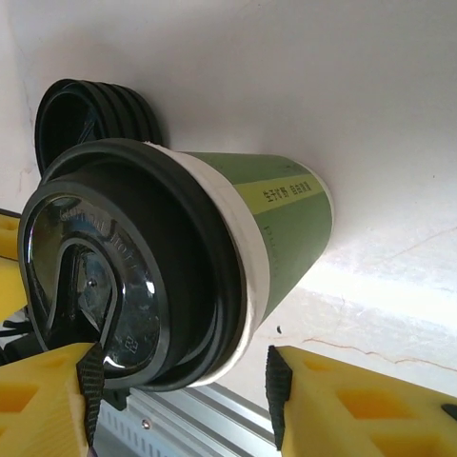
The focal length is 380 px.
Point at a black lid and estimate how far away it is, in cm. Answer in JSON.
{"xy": [126, 243], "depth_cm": 10.7}
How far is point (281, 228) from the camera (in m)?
0.13
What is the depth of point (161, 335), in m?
0.10
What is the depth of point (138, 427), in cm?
37.2
